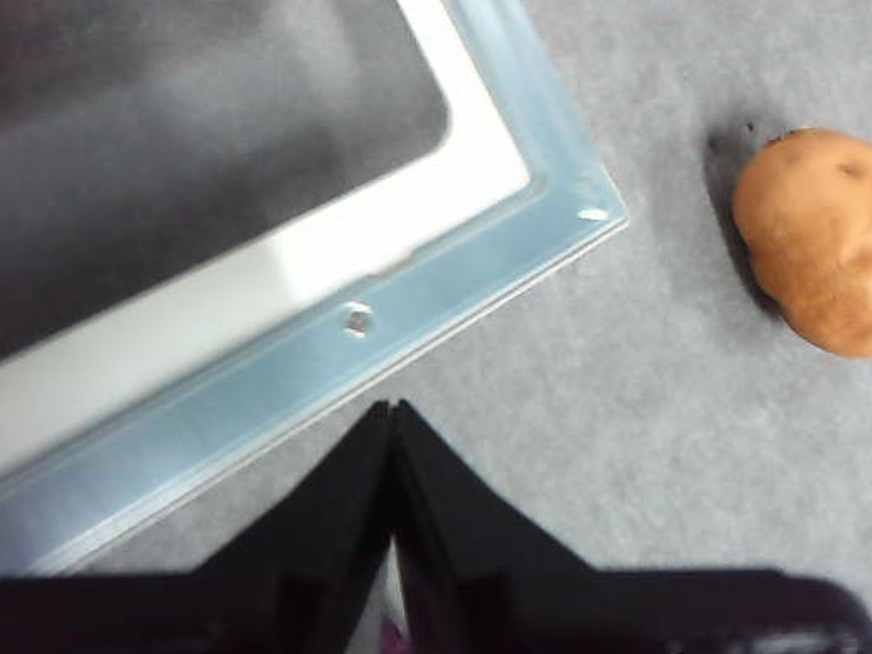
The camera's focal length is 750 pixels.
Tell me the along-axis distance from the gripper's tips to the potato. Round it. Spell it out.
six inches
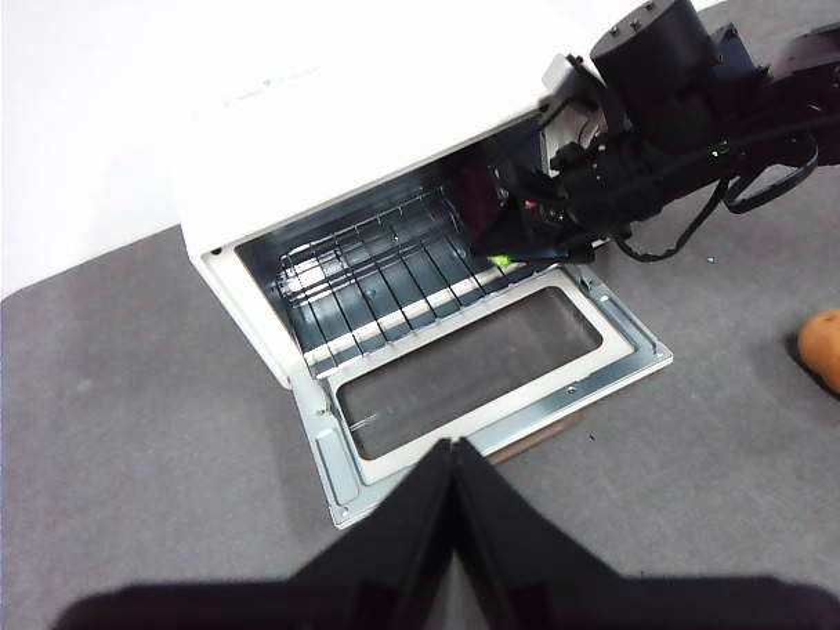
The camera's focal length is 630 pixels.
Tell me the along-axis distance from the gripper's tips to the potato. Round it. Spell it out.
thirteen inches
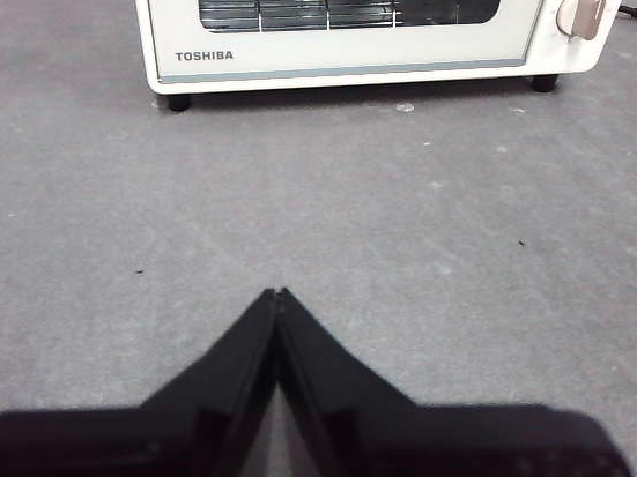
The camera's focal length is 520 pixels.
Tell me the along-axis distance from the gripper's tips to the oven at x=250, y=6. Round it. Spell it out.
eleven inches
